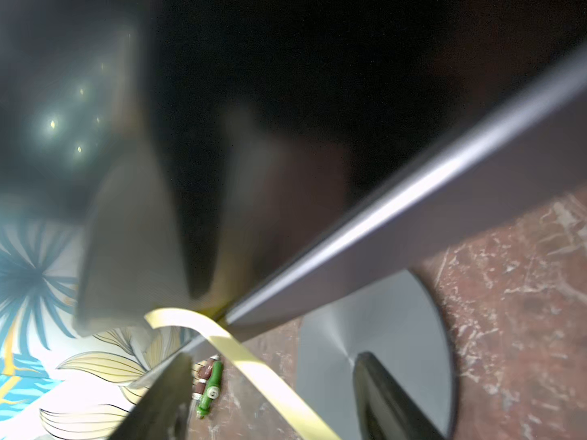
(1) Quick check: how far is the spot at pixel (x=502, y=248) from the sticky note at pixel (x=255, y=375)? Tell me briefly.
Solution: I get 19.7 centimetres.
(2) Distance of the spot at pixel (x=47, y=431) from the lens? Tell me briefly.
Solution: The depth is 59.0 centimetres.
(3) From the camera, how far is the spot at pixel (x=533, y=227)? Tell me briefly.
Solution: 19.0 centimetres from the camera.
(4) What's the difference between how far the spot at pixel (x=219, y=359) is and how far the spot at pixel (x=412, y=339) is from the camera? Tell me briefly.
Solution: Roughly 41.7 centimetres.
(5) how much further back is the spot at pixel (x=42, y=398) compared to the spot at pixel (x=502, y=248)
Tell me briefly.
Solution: Roughly 39.7 centimetres farther from the camera.
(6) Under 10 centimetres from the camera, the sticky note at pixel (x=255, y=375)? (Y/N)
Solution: Y.
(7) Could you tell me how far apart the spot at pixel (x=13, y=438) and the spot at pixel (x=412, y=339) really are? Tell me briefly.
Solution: Roughly 86.1 centimetres.
